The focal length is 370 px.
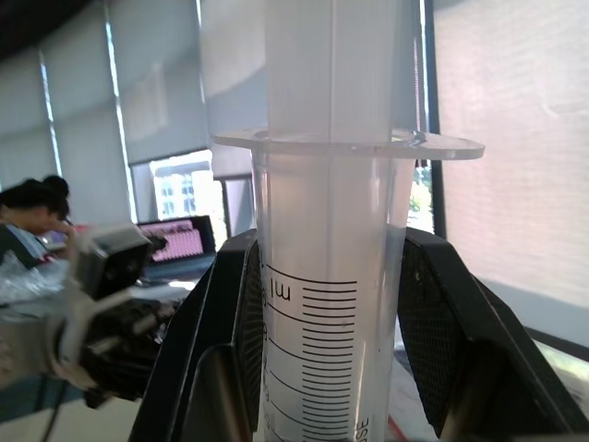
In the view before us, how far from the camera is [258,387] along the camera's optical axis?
0.075 meters

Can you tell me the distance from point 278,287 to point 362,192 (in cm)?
2.9

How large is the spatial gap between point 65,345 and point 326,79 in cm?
25.0

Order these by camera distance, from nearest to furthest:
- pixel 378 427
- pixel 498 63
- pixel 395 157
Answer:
pixel 395 157 < pixel 378 427 < pixel 498 63

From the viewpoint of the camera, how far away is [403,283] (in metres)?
0.088

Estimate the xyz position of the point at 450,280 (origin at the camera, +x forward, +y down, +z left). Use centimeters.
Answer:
(6.8, 1.1, -2.9)

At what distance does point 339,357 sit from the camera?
0.279 ft

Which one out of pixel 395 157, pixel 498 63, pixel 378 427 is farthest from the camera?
pixel 498 63

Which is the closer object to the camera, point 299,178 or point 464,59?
point 299,178

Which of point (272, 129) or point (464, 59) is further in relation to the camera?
point (464, 59)

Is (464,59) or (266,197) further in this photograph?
(464,59)

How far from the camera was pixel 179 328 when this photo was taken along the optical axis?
62 mm

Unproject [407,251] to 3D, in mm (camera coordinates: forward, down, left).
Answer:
(87, 7, -27)

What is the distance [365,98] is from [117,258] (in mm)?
198

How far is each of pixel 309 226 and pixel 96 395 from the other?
242 millimetres

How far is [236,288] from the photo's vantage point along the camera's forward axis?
0.070 metres

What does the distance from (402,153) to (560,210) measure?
2.646 feet

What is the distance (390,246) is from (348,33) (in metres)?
0.043

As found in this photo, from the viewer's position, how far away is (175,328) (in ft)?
0.203

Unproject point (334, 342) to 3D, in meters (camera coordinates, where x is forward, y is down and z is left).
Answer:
(0.084, 0.028, -0.009)

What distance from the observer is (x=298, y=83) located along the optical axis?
0.234ft

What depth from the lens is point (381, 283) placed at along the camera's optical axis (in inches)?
3.21

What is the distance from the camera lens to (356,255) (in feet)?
0.254
